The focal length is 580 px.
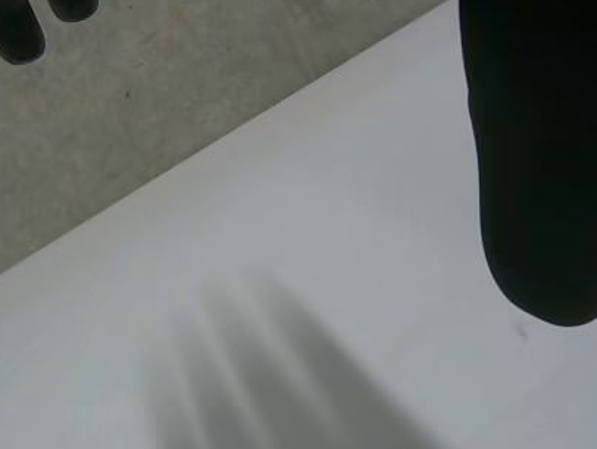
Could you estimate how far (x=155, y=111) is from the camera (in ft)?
2.154

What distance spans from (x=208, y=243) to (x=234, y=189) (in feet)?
0.275

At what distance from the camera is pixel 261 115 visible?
69.8 cm

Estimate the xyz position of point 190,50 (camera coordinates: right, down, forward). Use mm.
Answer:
(-125, -201, 652)

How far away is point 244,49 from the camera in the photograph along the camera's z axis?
2.214 feet

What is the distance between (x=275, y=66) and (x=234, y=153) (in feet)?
0.468

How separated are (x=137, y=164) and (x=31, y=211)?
0.432ft

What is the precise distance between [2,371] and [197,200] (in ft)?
0.744

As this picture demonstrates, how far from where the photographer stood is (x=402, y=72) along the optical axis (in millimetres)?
604

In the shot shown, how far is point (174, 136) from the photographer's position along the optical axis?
2.206 feet

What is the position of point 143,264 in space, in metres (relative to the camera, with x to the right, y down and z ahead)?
(-0.135, 0.035, 0.496)

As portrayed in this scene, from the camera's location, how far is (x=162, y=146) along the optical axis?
26.42 inches

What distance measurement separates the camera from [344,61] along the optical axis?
72.3cm

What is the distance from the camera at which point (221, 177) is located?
1.908 feet

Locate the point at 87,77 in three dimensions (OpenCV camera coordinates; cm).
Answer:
(-23.5, -16.4, 61.9)

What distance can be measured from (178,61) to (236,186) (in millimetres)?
200

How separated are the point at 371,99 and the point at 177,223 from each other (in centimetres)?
22.8

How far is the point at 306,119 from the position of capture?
0.613m
